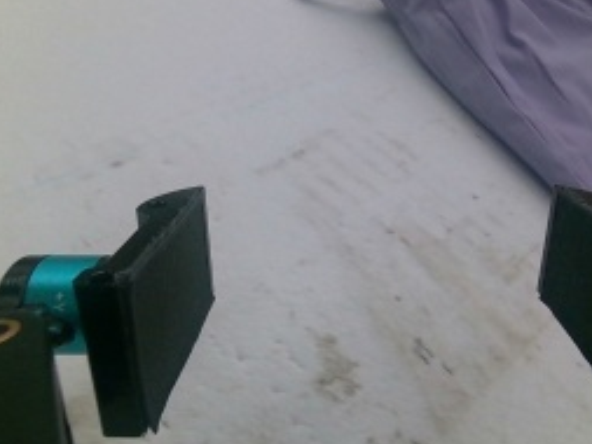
Could you check which is nearer to the camera, point x=310, y=244 or point x=270, y=61?
Point x=310, y=244
What's the length of the vector from the shorts at x=586, y=75 to point x=270, y=61?
About 18.7cm
The shorts at x=586, y=75 closer than 10cm to the lens? True or false?
False
How far into the scene is point x=403, y=389, counting from the camera?
About 15.8cm
Which one is more in the foreground, point x=342, y=209 or point x=249, y=421?
Point x=249, y=421
Point x=427, y=218 — depth?
About 20.8cm
